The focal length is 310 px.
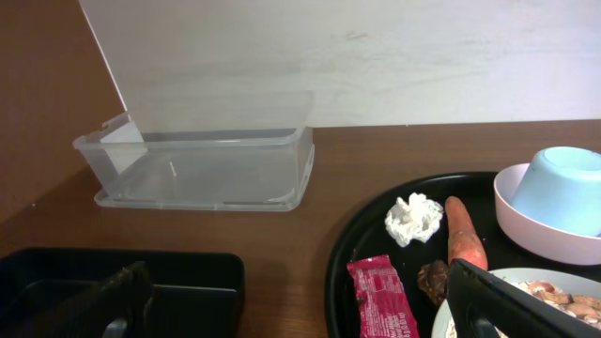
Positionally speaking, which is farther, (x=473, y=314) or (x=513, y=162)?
(x=513, y=162)

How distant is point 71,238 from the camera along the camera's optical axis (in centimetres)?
40.3

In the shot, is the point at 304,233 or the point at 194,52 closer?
the point at 304,233

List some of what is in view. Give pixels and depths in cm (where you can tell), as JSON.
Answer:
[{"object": "clear box", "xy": [202, 163]}, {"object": "wrapper", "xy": [380, 296], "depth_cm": 25.4}]

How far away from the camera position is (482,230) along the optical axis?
328 mm

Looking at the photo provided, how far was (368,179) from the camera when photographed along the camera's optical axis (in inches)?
17.38

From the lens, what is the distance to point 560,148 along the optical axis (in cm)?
28.9

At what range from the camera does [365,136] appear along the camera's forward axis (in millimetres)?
567

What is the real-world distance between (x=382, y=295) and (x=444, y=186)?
0.637 ft

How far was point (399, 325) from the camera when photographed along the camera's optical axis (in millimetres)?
229

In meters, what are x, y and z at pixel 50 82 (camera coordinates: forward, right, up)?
(0.530, -0.443, 0.154)

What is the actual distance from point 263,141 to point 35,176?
1.438 ft

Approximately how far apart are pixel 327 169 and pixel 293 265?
19.7 centimetres

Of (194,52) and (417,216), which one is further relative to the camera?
(194,52)

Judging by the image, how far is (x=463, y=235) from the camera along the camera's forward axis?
0.292m

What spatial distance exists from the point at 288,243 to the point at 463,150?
32.7 cm

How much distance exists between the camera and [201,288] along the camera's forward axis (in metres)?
0.300

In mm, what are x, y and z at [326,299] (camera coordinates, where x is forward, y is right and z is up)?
(261, 21, -112)
